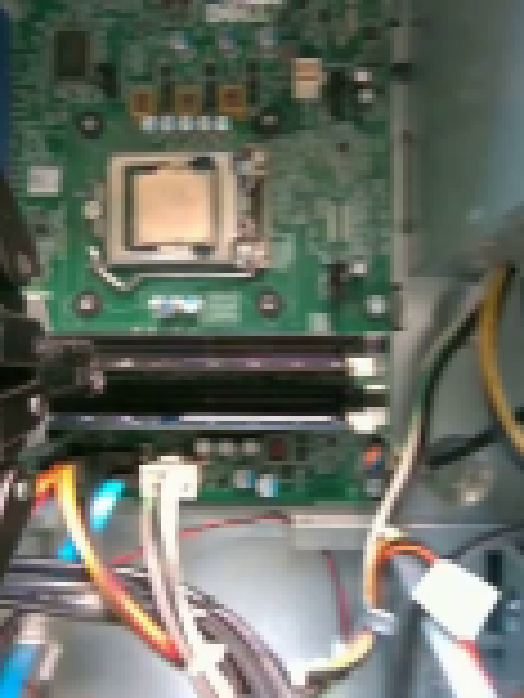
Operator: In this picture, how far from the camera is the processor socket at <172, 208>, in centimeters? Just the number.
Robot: 20
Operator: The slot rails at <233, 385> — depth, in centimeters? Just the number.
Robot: 20
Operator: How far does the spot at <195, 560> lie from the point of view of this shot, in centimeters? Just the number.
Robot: 22
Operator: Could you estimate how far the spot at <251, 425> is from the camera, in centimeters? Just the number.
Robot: 18
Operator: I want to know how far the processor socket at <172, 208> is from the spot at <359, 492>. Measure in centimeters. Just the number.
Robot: 14
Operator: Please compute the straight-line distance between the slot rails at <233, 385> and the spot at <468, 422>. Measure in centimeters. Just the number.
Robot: 10
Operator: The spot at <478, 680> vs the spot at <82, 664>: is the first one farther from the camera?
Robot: No
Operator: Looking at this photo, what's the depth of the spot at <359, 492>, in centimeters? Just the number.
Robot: 20
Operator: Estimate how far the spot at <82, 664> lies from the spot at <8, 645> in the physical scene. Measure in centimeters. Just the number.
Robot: 7
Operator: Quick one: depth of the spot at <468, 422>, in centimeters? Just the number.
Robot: 21
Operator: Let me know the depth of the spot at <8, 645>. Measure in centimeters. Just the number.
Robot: 17
